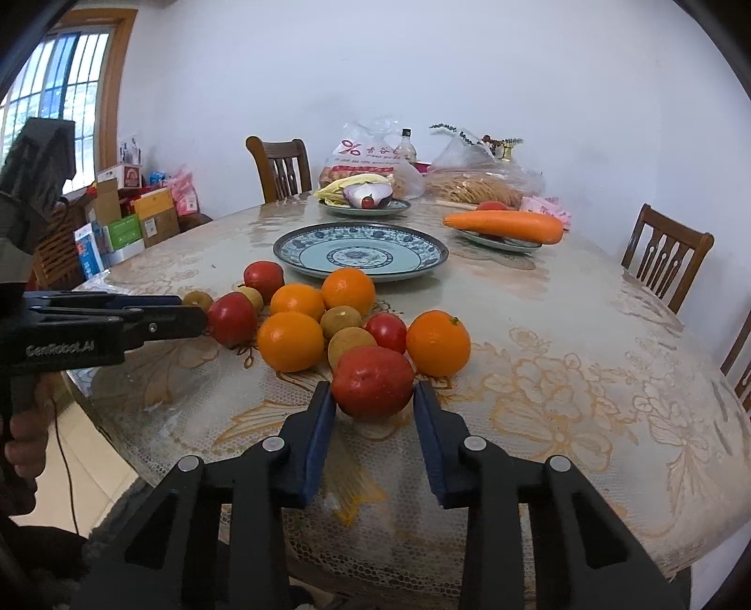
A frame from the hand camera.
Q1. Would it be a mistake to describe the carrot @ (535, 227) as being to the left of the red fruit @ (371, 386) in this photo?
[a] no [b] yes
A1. [b] yes

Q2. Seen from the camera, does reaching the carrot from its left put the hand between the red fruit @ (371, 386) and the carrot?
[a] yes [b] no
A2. [a] yes

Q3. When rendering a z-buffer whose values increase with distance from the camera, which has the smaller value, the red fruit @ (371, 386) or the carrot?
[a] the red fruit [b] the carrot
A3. [a] the red fruit

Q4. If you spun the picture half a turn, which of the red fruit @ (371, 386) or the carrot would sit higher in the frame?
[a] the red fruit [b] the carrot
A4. [a] the red fruit

